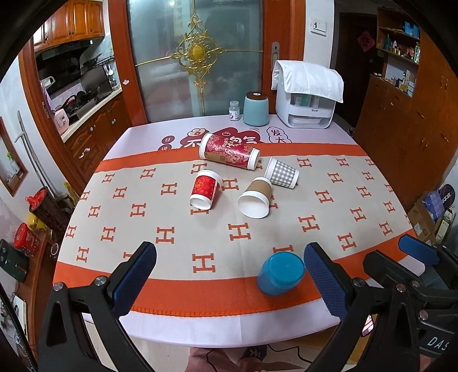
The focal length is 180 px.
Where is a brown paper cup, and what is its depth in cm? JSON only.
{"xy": [253, 203], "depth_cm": 40.9}
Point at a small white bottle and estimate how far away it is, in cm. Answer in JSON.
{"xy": [234, 110], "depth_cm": 74.5}
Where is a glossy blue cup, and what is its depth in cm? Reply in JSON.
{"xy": [282, 271], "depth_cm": 24.3}
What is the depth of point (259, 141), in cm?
65.6
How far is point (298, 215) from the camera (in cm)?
42.7
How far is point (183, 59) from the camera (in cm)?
62.7
